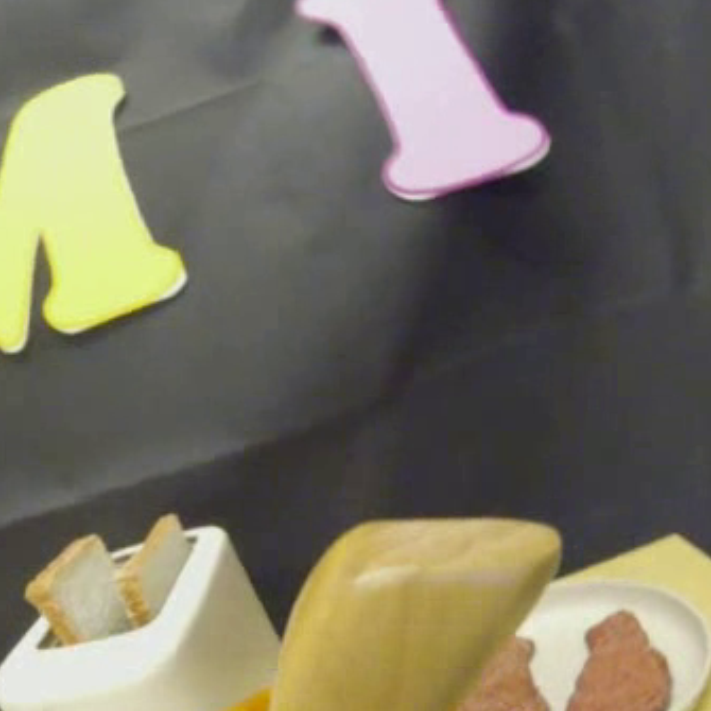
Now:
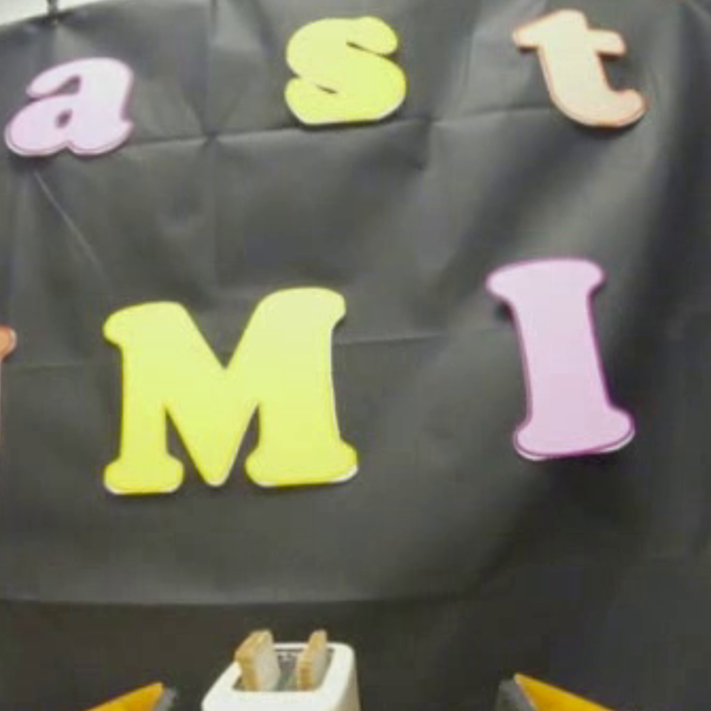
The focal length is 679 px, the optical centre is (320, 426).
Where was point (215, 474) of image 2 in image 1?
[12, 337]
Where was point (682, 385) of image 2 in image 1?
[593, 82]
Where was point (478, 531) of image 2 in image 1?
[373, 316]
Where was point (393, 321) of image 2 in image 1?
[187, 84]
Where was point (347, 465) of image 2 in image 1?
[171, 274]
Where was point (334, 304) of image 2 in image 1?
[108, 87]
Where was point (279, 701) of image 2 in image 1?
[100, 657]
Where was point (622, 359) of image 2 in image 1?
[504, 62]
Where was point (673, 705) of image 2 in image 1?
[708, 496]
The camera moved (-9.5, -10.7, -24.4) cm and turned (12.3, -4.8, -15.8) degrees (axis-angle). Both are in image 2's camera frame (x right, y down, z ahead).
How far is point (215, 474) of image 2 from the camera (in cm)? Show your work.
In image 1: (12, 337)
Lens distortion: too large to triangulate
Depth: about 92.8 cm
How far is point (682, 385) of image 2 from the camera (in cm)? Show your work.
In image 1: (593, 82)
Lens distortion: too large to triangulate
Depth: about 86.8 cm
